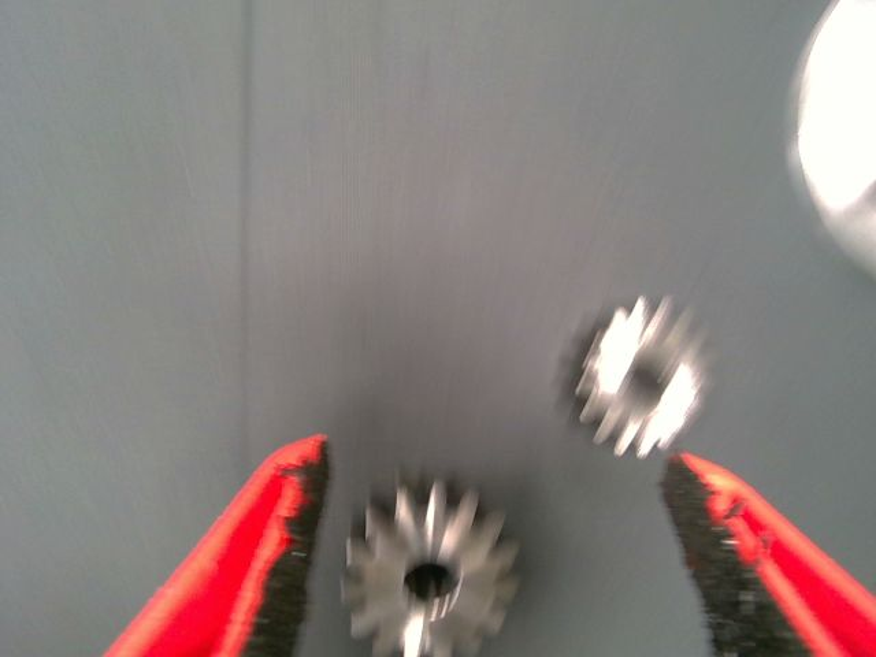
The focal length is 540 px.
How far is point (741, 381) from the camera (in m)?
0.20
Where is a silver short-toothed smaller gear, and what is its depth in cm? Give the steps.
Pixel: (643, 382)
Endpoints: (594, 344), (692, 414)
Size in the image = √((692 − 594)² + (414 − 344)²) = 120 px
Physical size ≈ 4.0 cm
Distance from the camera = focal length × physical size ÷ size in the image = 540 × 4.0 ÷ 120 = 18.0 cm
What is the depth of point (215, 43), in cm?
17.7
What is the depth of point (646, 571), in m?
0.20
